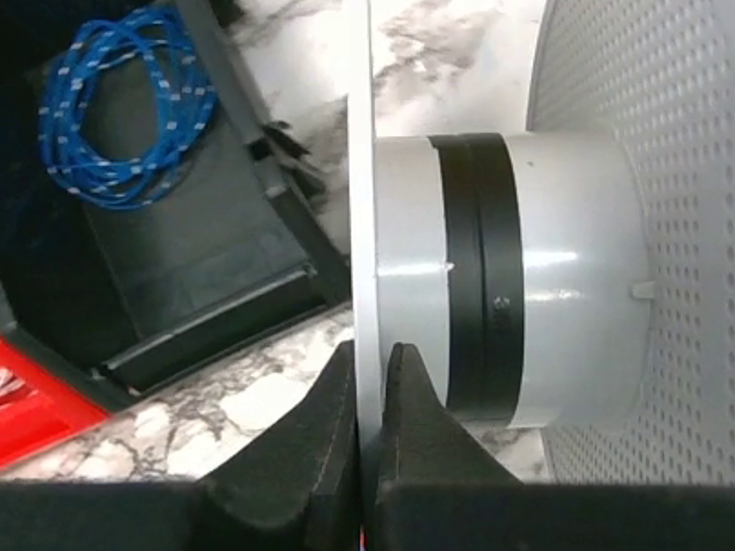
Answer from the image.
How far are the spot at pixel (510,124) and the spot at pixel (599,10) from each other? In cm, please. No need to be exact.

Estimated: 13 centimetres.

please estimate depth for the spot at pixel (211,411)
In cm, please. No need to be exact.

Close to 33 centimetres.

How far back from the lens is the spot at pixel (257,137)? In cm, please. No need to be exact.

Depth: 25 centimetres.

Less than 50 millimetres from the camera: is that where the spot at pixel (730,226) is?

no

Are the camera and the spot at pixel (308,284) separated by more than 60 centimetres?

no

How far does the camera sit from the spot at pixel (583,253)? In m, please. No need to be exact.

The depth is 0.15 metres.

